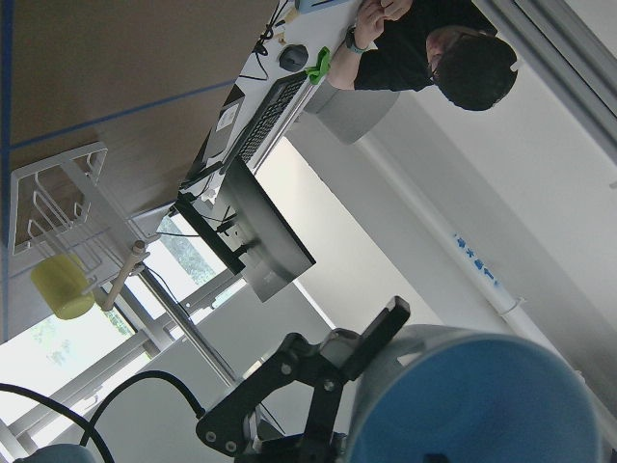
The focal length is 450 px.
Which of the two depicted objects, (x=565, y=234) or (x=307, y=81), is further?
(x=565, y=234)

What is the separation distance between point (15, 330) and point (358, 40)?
115.6 centimetres

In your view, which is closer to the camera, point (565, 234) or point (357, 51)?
point (357, 51)

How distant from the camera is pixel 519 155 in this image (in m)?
2.46

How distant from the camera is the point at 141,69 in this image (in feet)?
1.92

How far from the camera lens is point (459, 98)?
123.7 cm

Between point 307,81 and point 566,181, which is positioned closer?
point 307,81

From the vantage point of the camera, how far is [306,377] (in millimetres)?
230

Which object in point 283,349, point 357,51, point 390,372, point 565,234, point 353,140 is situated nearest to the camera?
point 390,372

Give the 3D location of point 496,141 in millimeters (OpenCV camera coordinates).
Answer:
(1046, -516, 2495)

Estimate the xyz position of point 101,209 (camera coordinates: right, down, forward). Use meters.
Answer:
(-0.280, -0.033, 0.606)

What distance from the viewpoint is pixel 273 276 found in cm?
125.3

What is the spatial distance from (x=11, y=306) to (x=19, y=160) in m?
0.52

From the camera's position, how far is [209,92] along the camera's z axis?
769 millimetres

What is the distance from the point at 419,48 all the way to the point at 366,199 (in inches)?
48.71

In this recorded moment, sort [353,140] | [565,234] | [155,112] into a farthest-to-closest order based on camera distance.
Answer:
1. [565,234]
2. [353,140]
3. [155,112]

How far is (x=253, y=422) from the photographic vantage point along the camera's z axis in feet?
0.79

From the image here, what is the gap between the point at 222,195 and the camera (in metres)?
1.21

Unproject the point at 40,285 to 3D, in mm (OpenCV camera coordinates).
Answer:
(-399, 77, 665)

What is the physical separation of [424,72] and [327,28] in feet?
1.24

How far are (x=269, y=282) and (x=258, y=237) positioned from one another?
0.18m

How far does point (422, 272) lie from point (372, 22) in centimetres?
158.9

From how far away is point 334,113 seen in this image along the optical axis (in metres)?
2.25
